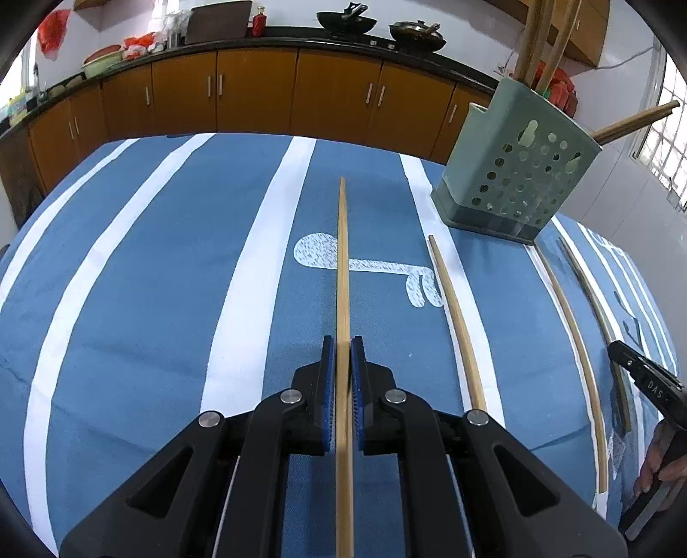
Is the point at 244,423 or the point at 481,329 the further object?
the point at 481,329

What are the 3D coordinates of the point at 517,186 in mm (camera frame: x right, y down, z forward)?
(154, -81, 187)

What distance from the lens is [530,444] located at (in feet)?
0.347

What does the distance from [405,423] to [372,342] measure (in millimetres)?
75

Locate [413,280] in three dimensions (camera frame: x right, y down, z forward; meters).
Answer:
(0.047, 0.001, 0.171)

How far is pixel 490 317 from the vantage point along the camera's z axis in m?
0.163

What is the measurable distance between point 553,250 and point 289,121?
1.230 metres

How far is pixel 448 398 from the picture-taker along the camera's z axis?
12.2 cm

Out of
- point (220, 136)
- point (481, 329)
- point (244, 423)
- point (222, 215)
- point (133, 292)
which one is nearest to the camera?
point (244, 423)

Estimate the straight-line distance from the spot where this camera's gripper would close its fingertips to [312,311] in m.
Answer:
0.026

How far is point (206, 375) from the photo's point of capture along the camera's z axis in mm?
108

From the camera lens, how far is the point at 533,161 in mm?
162

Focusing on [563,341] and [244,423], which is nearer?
[244,423]

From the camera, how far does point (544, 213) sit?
0.677 ft

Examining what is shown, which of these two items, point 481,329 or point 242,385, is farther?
point 481,329

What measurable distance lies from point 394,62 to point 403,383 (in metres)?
1.293

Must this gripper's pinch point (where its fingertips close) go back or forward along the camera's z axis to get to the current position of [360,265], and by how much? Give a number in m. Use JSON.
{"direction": "forward", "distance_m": 0.040}

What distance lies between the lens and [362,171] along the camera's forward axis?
256 millimetres

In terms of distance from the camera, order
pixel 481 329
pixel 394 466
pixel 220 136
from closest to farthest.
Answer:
1. pixel 394 466
2. pixel 481 329
3. pixel 220 136

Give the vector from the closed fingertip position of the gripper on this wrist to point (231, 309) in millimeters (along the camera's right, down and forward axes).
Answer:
(-60, -18, 3)

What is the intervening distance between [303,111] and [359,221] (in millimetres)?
1162

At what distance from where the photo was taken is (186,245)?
155mm

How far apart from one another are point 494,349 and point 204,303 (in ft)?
0.584

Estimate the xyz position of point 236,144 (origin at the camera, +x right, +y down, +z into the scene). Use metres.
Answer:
(-0.119, -0.152, 0.255)

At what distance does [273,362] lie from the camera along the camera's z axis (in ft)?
0.395

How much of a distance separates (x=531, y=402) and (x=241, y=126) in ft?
4.642

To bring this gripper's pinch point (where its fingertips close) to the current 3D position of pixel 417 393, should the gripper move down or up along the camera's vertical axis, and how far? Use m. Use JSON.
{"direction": "down", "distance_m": 0.023}
